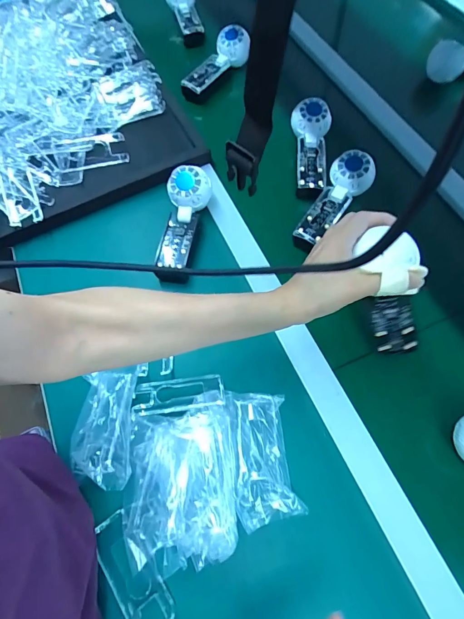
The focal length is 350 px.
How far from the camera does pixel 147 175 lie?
1.813 ft

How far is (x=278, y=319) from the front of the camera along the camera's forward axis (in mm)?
307

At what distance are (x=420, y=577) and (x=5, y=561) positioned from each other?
391 mm

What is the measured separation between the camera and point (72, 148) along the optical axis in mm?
574

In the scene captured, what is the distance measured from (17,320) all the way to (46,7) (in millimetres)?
792

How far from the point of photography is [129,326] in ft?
0.952

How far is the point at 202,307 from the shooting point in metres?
0.303

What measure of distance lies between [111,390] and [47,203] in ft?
1.099

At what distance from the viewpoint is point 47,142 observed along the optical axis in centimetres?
58.5

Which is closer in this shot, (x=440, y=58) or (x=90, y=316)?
(x=90, y=316)

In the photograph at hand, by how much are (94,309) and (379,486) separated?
14.16 inches

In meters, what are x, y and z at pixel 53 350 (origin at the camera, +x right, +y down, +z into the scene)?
(-0.133, 0.030, 0.262)

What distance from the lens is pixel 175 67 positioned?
83.2cm

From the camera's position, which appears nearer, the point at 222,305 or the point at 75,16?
the point at 222,305

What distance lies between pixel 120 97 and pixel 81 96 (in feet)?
0.217

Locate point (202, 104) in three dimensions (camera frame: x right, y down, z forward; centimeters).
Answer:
(-5.7, -39.7, 68.2)

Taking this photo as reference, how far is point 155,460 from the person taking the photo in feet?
1.279

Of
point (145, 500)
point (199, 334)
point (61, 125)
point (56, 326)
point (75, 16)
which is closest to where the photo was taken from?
point (56, 326)

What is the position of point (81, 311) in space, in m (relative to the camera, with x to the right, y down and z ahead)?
(-0.118, 0.002, 0.274)

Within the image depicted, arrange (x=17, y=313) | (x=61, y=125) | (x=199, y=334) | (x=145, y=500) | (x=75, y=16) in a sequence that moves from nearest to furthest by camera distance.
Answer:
(x=17, y=313) → (x=199, y=334) → (x=145, y=500) → (x=61, y=125) → (x=75, y=16)

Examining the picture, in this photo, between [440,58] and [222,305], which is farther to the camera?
[440,58]

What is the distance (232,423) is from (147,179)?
15.49 inches

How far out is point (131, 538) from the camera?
1.183 feet
